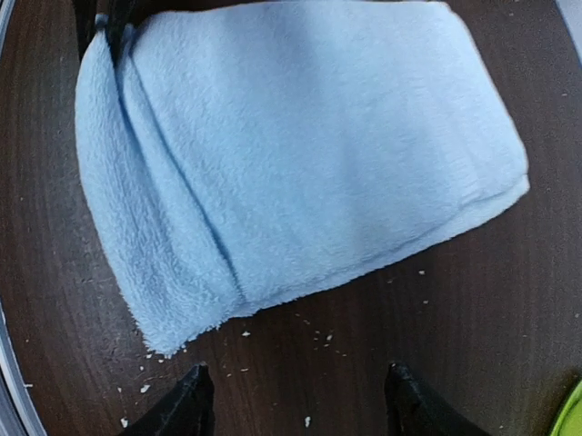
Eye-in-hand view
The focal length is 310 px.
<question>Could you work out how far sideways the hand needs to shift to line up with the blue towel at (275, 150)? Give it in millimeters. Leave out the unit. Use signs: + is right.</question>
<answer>-12</answer>
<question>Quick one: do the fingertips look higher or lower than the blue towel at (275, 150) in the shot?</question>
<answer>lower</answer>
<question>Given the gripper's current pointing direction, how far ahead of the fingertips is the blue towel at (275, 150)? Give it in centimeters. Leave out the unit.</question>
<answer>9.7</answer>
